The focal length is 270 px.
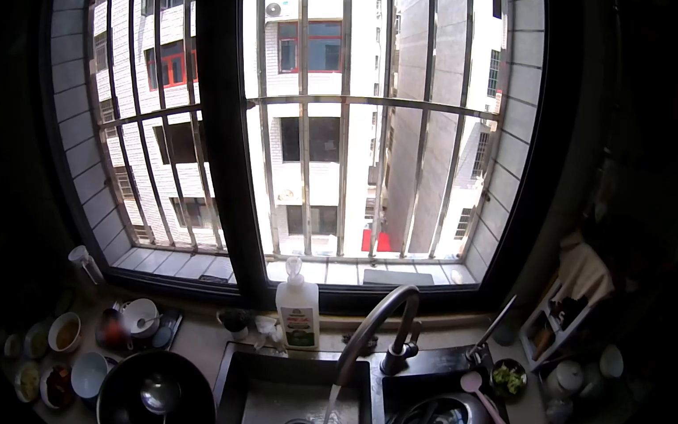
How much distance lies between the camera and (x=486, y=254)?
0.80 metres

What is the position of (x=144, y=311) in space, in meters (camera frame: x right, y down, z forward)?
(-0.580, 0.295, 0.623)

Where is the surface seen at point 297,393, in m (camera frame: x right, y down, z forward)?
(-0.115, 0.521, 0.651)

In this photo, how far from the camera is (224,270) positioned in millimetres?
847

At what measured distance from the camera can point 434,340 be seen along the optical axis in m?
0.68

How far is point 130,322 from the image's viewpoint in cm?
59.4

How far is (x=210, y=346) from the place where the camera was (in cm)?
60.7

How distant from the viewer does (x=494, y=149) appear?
718 millimetres

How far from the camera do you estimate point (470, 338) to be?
0.66 meters

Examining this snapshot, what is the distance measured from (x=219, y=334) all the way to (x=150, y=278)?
32.4 centimetres

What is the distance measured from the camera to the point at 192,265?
2.833 feet

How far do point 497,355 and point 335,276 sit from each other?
1.856ft

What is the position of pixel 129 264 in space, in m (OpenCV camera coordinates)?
(-0.801, 0.195, 0.804)

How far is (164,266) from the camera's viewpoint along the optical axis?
0.85 meters

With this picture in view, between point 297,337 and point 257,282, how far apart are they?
6.56 inches
